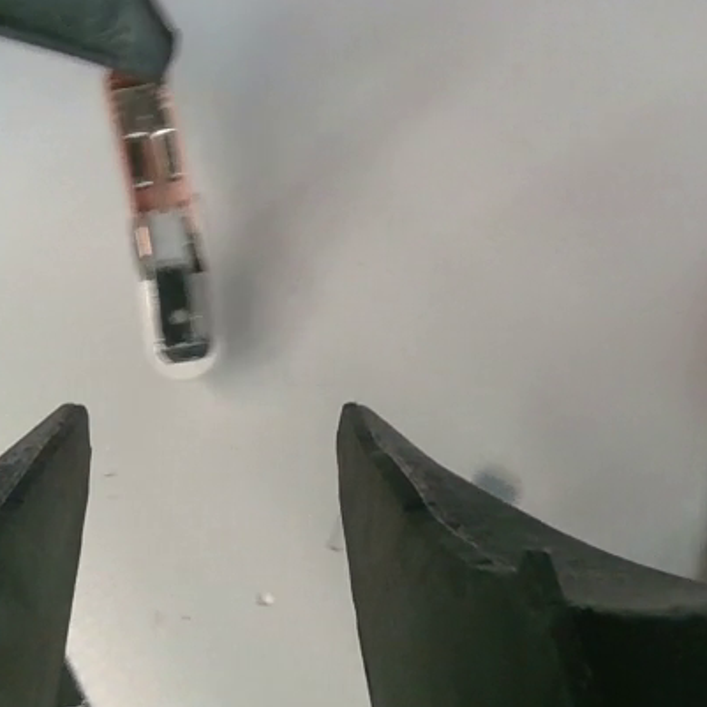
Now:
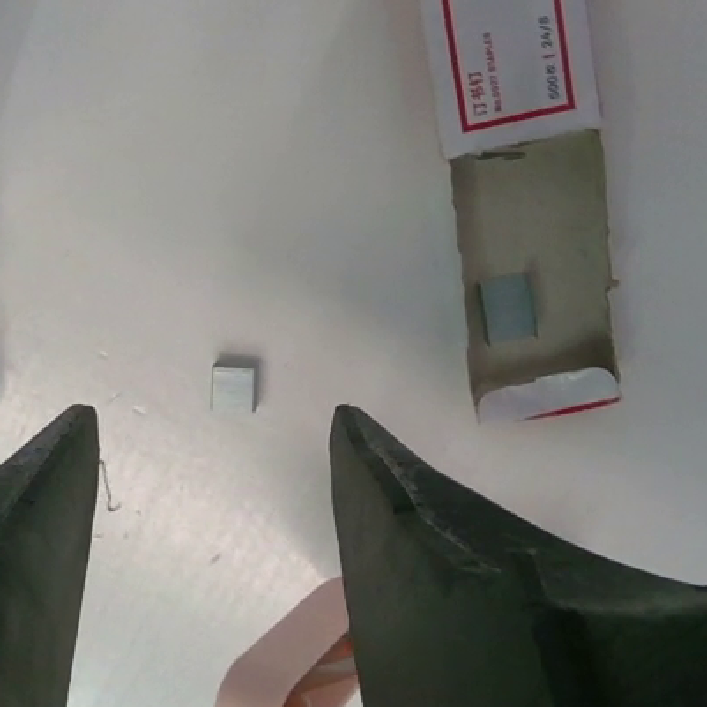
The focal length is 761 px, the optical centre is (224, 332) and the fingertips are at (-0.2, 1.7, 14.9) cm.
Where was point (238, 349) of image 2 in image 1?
[497, 474]
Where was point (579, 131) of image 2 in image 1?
out of view
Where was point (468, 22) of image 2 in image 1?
out of view
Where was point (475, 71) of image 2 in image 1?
out of view
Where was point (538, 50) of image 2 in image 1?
out of view
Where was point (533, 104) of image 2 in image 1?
out of view
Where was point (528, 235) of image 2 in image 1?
out of view
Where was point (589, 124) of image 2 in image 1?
out of view
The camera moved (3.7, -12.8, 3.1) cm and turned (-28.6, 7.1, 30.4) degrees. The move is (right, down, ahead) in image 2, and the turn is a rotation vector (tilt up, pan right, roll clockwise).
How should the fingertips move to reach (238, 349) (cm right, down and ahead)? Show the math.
In image 1: (497, 474)
Lens distortion: small
With the camera's turn undone = (497, 474) rotated by (28.6, -7.1, -30.4) degrees = (345, -39)
Shift in y = -39 − 349 = -388 px
Pixels from centre = -39 − 332 = -371 px
Depth = (focal length × move down − pixels from centre × move ahead) / shift = (761 × (-12.8) − (-371) × 3.1) / (-388) = (-9740.8 − (-1150.1)) / (-388) = -8590.7 / (-388) = 22.1 cm
Right of the camera = (x − centre x) × depth / focal length = (238 − 224) × 22.1 / 761 = 0.4 cm
Down from the camera = (y − centre y) × depth / focal length = (349 − 332) × 22.1 / 761 = 0.5 cm
Offset = (right, down, depth) − fingertips = (0.4, 0.5, 22.1) − (-0.2, 1.7, 14.9) = (0.6, -1.2, 7.2) cm
Is that point where the fingertips would close? no
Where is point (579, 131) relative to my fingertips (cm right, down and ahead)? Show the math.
In image 1: out of view, so can't triangulate
Estimated depth ≈ 18.1 cm
Right of the camera = (x − centre x) × depth / focal length = (579 − 224) × 18.1 / 761 = 8.4 cm
Down from the camera = (y − centre y) × depth / focal length = (131 − 332) × 18.1 / 761 = -4.8 cm
Offset = (right, down, depth) − fingertips = (8.4, -4.8, 18.1) − (-0.2, 1.7, 14.9) = (8.6, -6.5, 3.2) cm
Is that point where the fingertips would close? no
